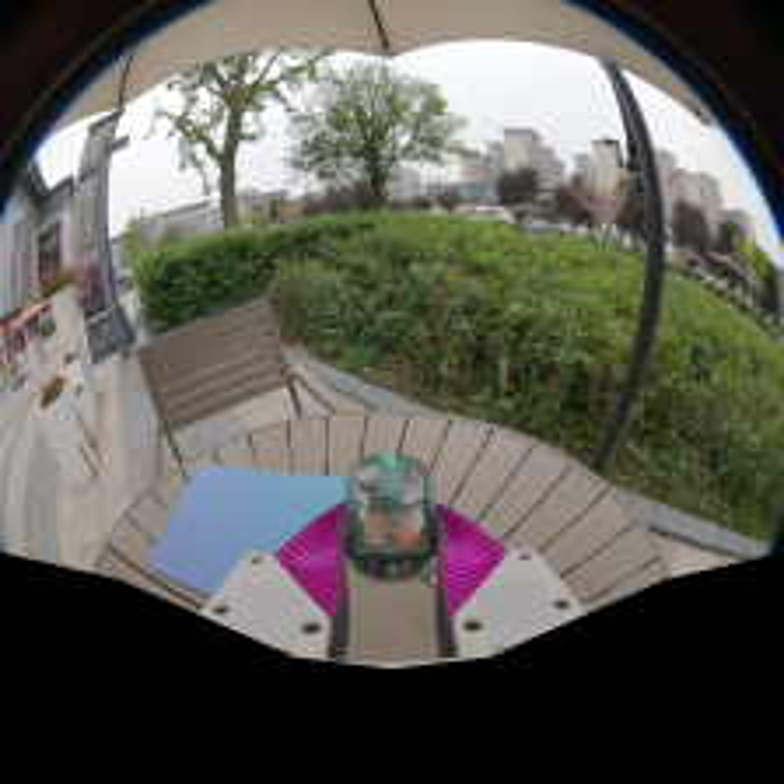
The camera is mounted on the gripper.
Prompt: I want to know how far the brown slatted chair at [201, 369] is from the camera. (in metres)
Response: around 0.81 m

